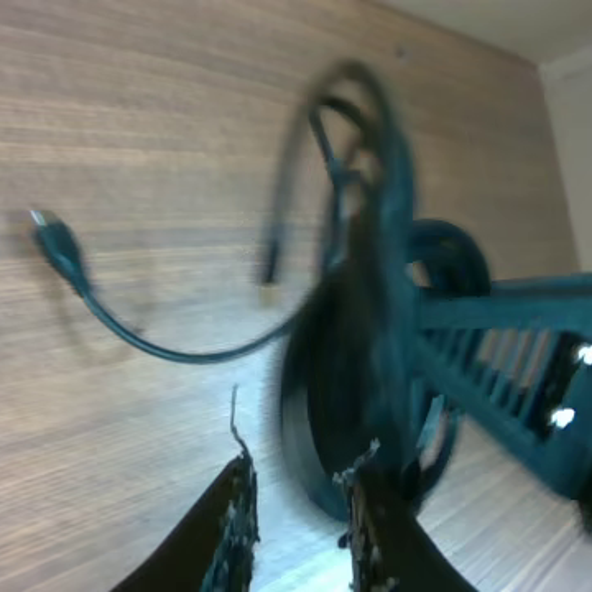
If the end effector travels 30 centimetres straight along where it's pointed, does it stop short of the small plug located at x=53, y=235?
Answer:
No
The small plug located at x=53, y=235, left or right of the fingertips, and how much? Reply in plain English.
Answer:
Roughly 14.3 centimetres to the left.
